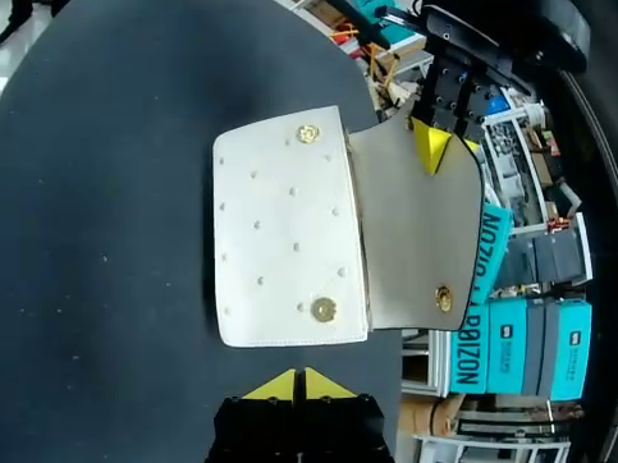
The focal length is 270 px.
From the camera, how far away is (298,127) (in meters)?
0.232

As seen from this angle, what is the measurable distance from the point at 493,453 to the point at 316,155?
315.4 cm

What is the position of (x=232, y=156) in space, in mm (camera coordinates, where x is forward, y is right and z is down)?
(247, -73, -74)

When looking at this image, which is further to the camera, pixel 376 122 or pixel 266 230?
pixel 376 122

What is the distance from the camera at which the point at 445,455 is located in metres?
1.990

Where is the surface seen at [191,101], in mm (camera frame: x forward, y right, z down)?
(274, -135, -159)

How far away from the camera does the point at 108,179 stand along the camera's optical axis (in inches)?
7.64

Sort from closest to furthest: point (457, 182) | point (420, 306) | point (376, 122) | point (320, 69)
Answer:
1. point (457, 182)
2. point (420, 306)
3. point (320, 69)
4. point (376, 122)

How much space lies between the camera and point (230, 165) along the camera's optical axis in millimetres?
246

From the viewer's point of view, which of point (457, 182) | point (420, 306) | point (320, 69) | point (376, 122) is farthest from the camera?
point (376, 122)

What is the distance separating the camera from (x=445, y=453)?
1.994 m

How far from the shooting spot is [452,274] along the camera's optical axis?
165 millimetres

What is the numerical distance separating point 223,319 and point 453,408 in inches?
40.02

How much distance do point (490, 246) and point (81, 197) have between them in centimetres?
102.0

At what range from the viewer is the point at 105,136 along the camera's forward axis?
0.195m

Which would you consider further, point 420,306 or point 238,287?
point 238,287

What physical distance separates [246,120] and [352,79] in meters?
0.422

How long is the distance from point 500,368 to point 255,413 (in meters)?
1.048

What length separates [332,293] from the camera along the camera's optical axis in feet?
0.649

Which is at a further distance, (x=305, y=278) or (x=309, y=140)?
(x=309, y=140)

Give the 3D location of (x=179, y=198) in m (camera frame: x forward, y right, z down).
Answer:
(0.245, -0.127, -0.035)

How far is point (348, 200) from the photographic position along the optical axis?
8.22 inches

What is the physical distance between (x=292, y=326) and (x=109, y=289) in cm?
15.9
